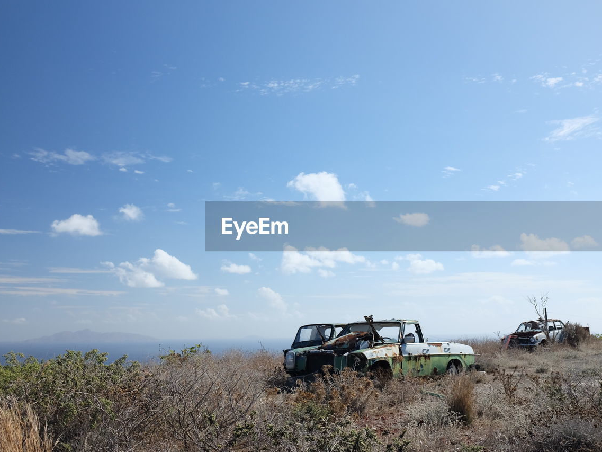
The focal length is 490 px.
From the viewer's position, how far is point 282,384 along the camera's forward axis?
1192 centimetres

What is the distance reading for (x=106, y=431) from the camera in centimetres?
595

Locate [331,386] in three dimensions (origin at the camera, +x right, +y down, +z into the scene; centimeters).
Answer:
(54, 280, 861)

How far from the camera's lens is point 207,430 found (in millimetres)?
5309

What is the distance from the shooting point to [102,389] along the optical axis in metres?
6.39

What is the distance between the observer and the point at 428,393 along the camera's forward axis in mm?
9204

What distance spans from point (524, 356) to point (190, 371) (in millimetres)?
13016

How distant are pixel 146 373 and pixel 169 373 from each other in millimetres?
308

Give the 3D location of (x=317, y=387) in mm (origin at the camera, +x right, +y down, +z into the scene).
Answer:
(288, 2830, 8620)

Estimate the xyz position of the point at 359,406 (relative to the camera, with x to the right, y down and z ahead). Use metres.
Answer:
(0.99, 3.03, 8.27)

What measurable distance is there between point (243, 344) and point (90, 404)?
16.3 metres

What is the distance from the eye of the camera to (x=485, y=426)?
7.09 meters

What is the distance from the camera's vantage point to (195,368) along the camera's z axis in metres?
7.86

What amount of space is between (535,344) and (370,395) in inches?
504

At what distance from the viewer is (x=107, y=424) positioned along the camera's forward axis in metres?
5.93

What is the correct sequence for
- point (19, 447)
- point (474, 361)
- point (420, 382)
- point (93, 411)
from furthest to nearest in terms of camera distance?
1. point (474, 361)
2. point (420, 382)
3. point (93, 411)
4. point (19, 447)

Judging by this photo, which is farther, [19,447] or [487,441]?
[487,441]

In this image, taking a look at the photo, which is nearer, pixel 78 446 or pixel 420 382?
pixel 78 446

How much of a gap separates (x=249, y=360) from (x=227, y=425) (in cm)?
1055

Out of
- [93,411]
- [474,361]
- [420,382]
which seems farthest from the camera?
[474,361]

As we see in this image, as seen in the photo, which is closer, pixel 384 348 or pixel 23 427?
pixel 23 427

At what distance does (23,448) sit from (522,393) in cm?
757

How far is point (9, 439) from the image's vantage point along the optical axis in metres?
5.11
